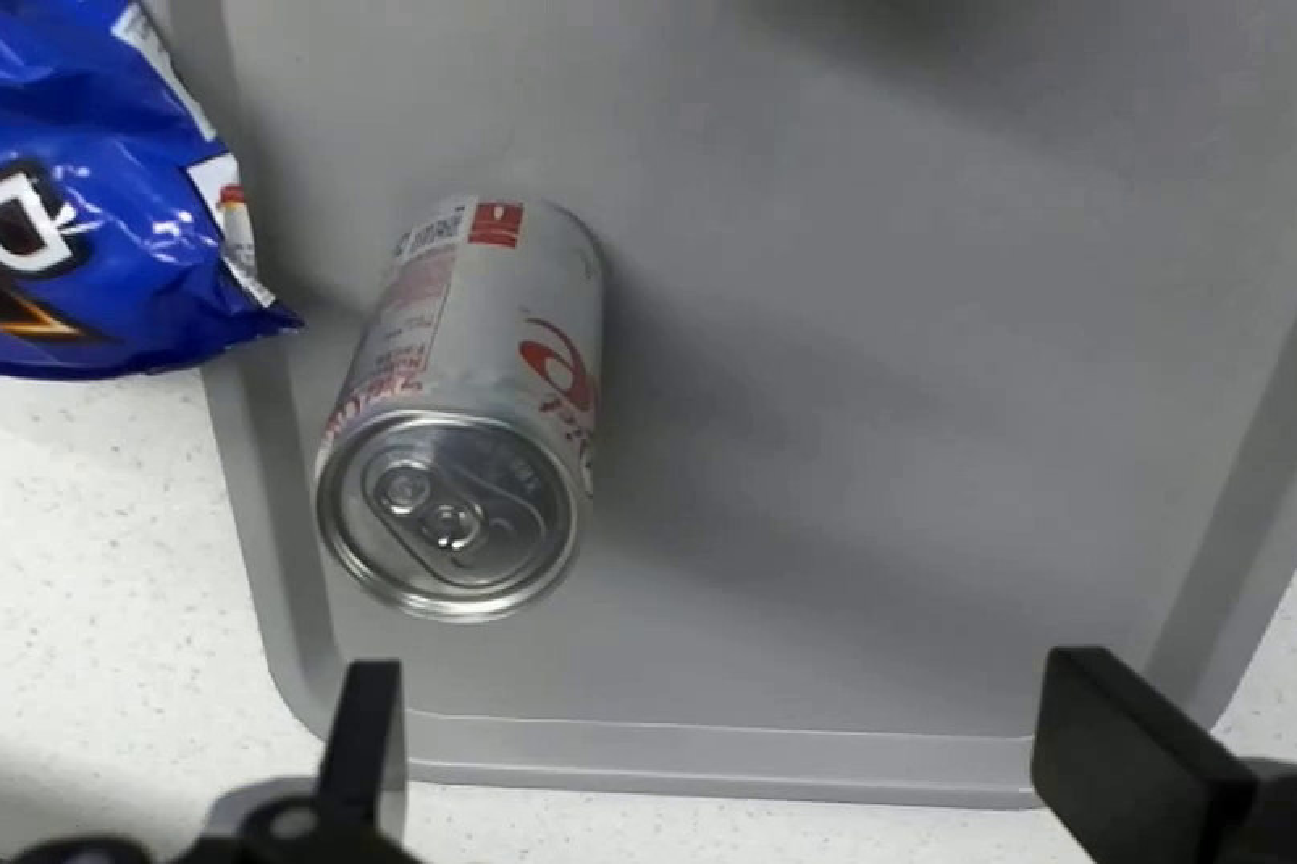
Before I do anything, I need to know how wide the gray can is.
~0.053 meters
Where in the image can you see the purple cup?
Not in frame
